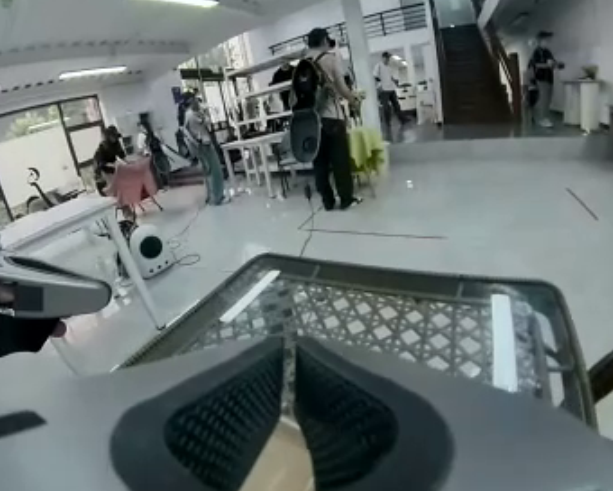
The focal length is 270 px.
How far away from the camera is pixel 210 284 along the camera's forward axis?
1810mm

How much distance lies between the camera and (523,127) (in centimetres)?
321.7

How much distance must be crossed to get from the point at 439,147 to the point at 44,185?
22.523 feet

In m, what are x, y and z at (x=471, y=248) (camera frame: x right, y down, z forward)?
(1.029, 0.038, 1.583)

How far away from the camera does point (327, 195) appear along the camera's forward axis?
252.1cm

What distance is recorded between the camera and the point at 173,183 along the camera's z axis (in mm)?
5296

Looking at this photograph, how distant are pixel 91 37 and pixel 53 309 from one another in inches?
188.00

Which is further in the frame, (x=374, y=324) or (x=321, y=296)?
(x=321, y=296)

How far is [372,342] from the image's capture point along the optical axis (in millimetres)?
396

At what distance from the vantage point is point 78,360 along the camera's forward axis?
53.03 inches

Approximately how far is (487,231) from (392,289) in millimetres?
1643

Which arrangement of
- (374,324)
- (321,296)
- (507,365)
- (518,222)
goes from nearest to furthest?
1. (507,365)
2. (374,324)
3. (321,296)
4. (518,222)

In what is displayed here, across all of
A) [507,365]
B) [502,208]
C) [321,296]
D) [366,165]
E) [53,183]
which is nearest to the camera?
[507,365]

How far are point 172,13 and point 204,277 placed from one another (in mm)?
3720

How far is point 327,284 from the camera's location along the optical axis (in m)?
0.538

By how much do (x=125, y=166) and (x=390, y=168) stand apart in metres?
3.590

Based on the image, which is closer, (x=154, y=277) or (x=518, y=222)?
(x=518, y=222)

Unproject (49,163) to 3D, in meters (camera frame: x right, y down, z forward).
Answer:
(-5.004, -1.437, 3.871)

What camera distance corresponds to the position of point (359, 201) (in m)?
2.539

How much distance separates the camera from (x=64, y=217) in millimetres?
960

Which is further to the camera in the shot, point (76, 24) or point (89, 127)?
point (89, 127)

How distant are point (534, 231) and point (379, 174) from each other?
1.716m

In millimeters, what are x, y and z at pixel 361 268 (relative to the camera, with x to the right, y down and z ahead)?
(109, 46, 540)
